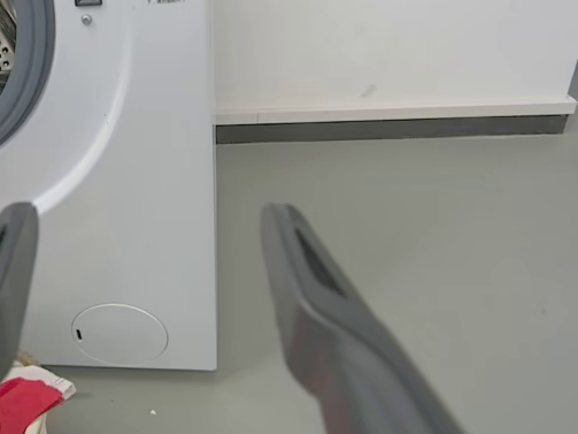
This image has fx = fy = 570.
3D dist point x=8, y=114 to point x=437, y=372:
590mm
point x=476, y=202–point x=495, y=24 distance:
321mm
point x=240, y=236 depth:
945mm
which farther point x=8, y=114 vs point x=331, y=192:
Point x=331, y=192
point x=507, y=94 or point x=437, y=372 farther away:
Point x=507, y=94
